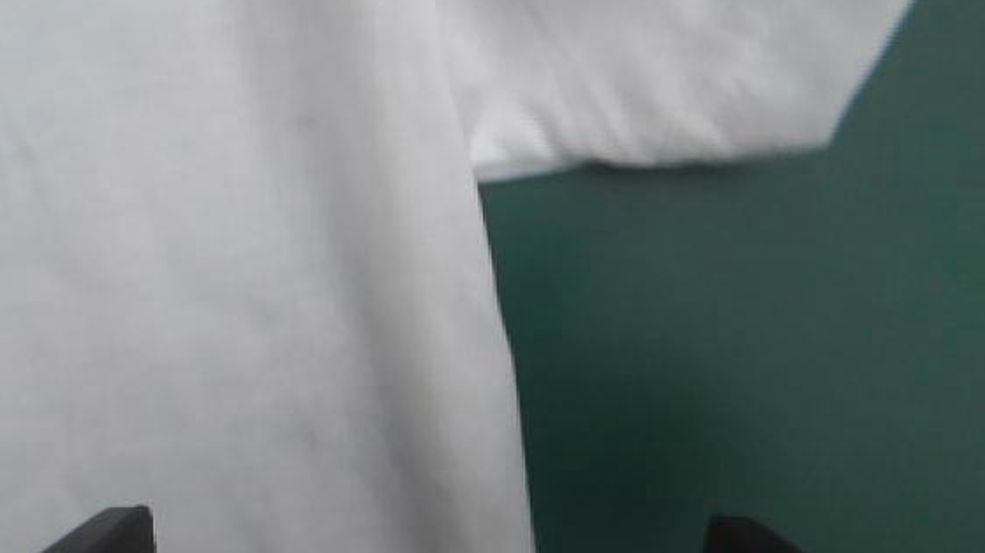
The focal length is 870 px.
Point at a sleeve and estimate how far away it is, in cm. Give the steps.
Location: (668, 69)
Opposite edges: (455, 72), (867, 72)
Span in pixels = 867 - 455 = 412 px
True span ~ 7.4 cm
Depth = focal length * true span / span in pixels = 870 * 7.4 / 412 = 15.6 cm
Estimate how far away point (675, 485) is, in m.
0.166
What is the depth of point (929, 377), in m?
0.161
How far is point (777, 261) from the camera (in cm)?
16.2
